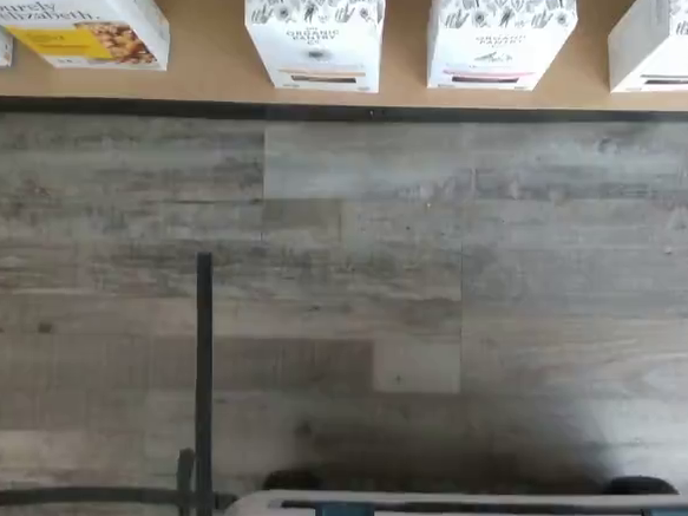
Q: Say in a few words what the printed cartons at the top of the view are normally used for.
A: Packaging food products
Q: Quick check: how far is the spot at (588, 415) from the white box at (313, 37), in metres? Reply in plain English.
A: The distance of the spot at (588, 415) from the white box at (313, 37) is about 0.531 m.
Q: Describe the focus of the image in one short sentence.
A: The image is slightly soft, so the small print on the packaging is hard to read.
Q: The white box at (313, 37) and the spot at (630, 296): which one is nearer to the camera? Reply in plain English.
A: Between the spot at (630, 296) and the white box at (313, 37), the nearer to the camera turns out to be the white box at (313, 37).
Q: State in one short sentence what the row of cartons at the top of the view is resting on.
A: The cartons are standing on a tan shelf with a dark edge.
